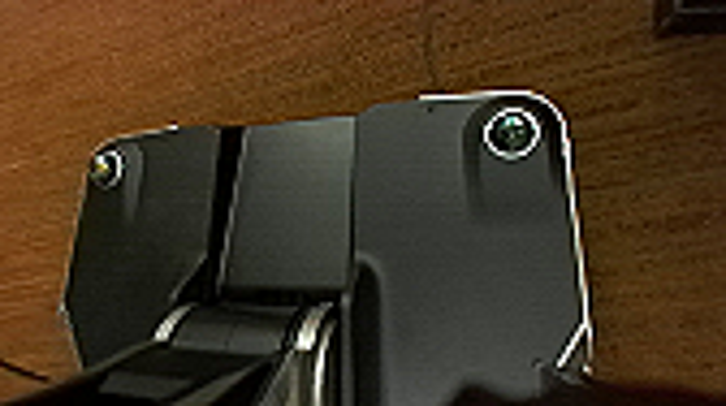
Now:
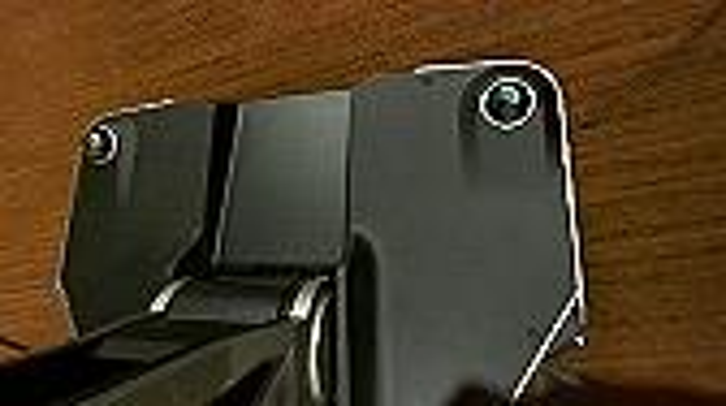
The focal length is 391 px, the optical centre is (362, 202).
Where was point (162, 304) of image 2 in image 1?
[166, 332]
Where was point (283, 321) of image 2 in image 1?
[287, 353]
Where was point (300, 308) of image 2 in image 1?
[304, 340]
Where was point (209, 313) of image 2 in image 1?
[216, 345]
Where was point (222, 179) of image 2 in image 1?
[226, 205]
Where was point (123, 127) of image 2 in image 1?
[128, 152]
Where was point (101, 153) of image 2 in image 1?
[106, 176]
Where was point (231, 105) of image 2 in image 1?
[235, 131]
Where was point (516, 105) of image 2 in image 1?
[520, 135]
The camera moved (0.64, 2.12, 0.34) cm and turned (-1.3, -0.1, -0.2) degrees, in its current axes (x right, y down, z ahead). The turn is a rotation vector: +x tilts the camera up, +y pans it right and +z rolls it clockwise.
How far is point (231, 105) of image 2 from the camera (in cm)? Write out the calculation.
In image 1: (235, 131)
Lens distortion: small
Corrected for the turn = (235, 131) rotated by (1.3, 0.1, 0.2) degrees = (235, 121)
Shift in y = 121 − 105 = 16 px
Pixels from centre = 121 − 202 = -81 px
Depth = (focal length × move down − pixels from centre × move ahead) ÷ shift = (391 × 2.12 − (-81) × 0.34) ÷ 16 = (828.92 − (-27.54)) ÷ 16 = 856.46 ÷ 16 = 53.5 cm
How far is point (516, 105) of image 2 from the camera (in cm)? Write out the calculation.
In image 1: (520, 135)
Lens distortion: small
Corrected for the turn = (520, 135) rotated by (1.3, 0.1, 0.2) degrees = (522, 126)
Shift in y = 126 − 105 = 21 px
Pixels from centre = 126 − 202 = -76 px
Depth = (focal length × move down − pixels from centre × move ahead) ÷ shift = (391 × 2.12 − (-76) × 0.34) ÷ 21 = (828.92 − (-25.84)) ÷ 21 = 854.76 ÷ 21 = 40.7 cm
